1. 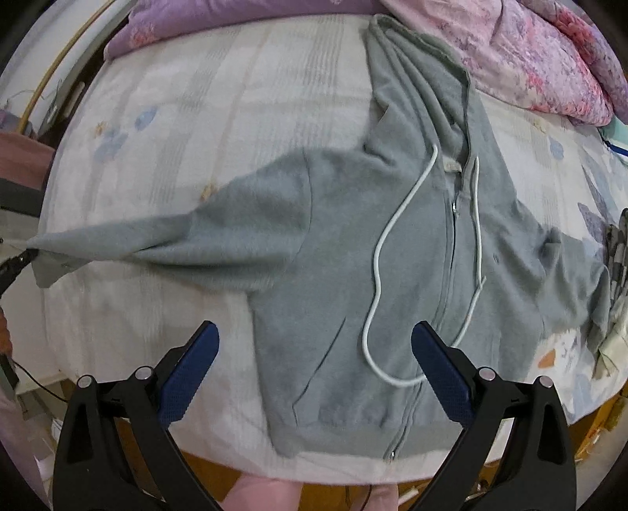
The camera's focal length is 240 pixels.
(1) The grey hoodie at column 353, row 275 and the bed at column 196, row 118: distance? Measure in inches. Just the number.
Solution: 13.8
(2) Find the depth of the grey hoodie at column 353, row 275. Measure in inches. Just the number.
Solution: 11.2
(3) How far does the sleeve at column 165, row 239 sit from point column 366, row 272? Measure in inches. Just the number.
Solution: 11.0
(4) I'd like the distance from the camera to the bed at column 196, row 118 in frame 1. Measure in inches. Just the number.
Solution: 12.7
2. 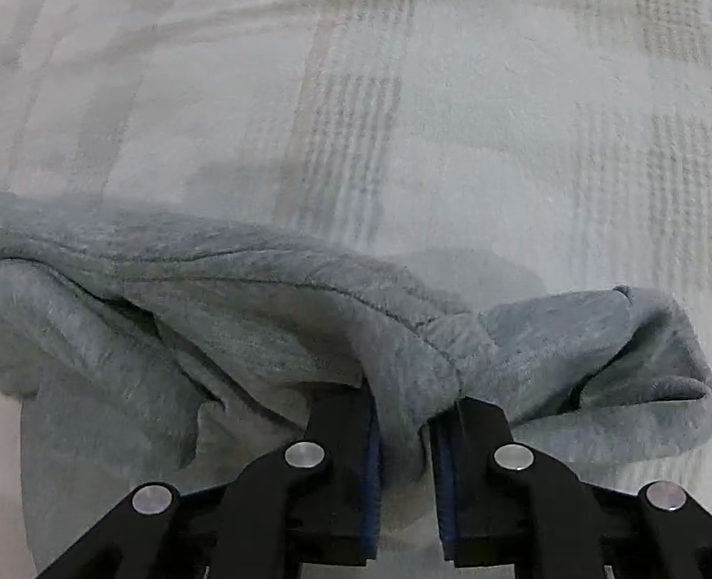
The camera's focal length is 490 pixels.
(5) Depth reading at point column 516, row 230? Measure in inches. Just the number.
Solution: 10.5
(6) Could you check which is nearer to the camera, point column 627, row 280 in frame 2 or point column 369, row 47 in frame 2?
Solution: point column 627, row 280 in frame 2
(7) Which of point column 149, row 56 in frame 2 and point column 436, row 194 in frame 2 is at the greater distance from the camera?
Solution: point column 149, row 56 in frame 2
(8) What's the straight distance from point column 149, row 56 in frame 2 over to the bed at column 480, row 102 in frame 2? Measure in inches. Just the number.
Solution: 10.7
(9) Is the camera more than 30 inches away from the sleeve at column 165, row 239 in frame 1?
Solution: No
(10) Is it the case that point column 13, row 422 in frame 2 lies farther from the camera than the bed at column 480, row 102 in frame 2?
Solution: Yes
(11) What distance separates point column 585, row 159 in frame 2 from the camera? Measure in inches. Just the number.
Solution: 10.5
